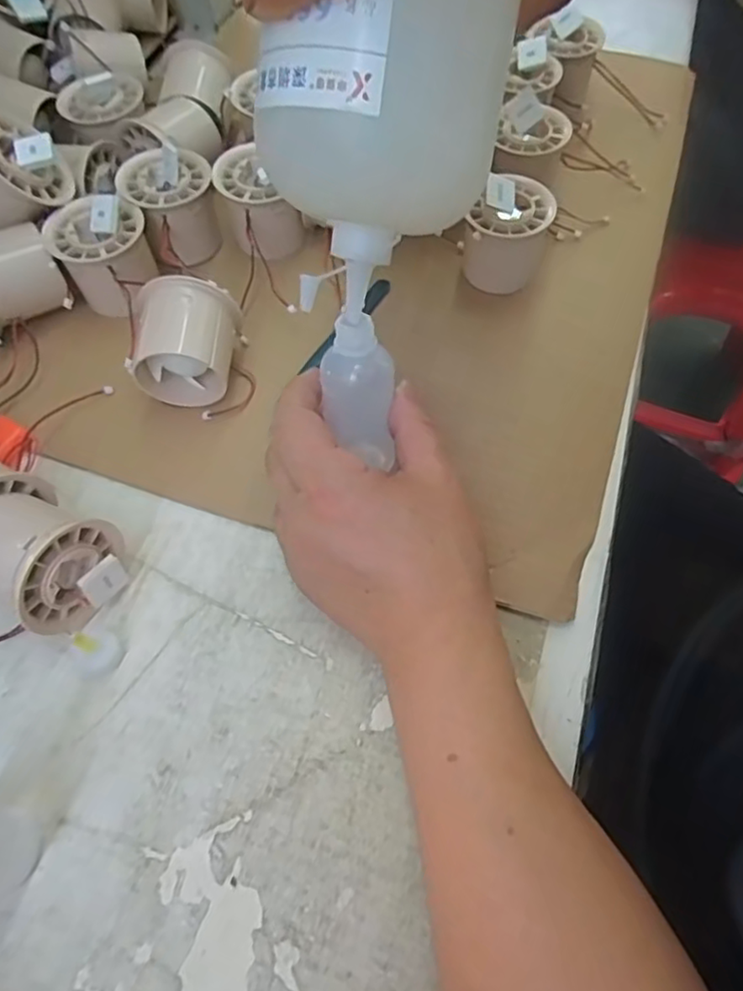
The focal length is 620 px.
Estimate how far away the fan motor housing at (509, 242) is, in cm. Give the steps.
Endpoints: (509, 174), (509, 295)
Real size ≈ 7.6 cm
Size in pixels = 295 − 174 = 121 px
Distance from the camera = focal length × real size / size in pixels = 620 × 7.6 / 121 = 38.9 cm
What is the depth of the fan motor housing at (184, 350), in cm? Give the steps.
Endpoints: (183, 275), (183, 407)
Real size ≈ 7.4 cm
Size in pixels = 407 − 275 = 132 px
Distance from the camera = focal length × real size / size in pixels = 620 × 7.4 / 132 = 34.8 cm
